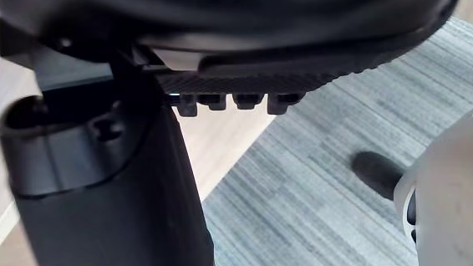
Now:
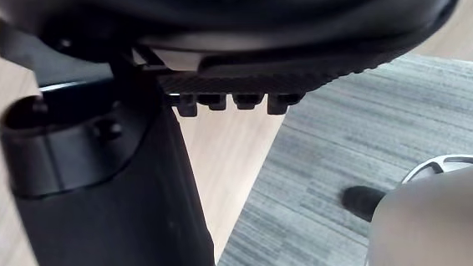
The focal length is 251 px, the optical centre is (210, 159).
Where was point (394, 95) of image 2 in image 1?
[444, 70]
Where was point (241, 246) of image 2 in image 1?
[241, 180]
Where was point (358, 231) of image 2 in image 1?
[357, 193]
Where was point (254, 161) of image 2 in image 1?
hidden
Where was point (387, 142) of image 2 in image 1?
[418, 116]
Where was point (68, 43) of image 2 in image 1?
on the gripper
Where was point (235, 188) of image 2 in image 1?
[251, 124]
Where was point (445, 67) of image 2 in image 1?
out of view
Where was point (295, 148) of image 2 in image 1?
[323, 100]
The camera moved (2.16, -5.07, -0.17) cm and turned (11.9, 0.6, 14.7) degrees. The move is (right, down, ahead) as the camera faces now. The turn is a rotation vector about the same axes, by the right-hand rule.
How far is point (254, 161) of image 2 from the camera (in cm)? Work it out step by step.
Same point in image 1: hidden, so can't triangulate
Estimated depth ~ 61.4 cm
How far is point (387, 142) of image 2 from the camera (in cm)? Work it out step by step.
Same point in image 1: (418, 116)
Lens distortion: small
Without the rotation = (418, 116) rotated by (-11.9, -0.6, -14.7) degrees = (396, 119)
Parallax in y = 119 - 142 = -23 px
Pixels from centre = 119 - 159 = -40 px
Depth = (focal length * move down - pixels from centre * move ahead) / parallax = (251 * (-5.07) - (-40) * (-0.17)) / (-23) = (-1272.57 - 6.8) / (-23) = -1279.37 / (-23) = 55.6 cm
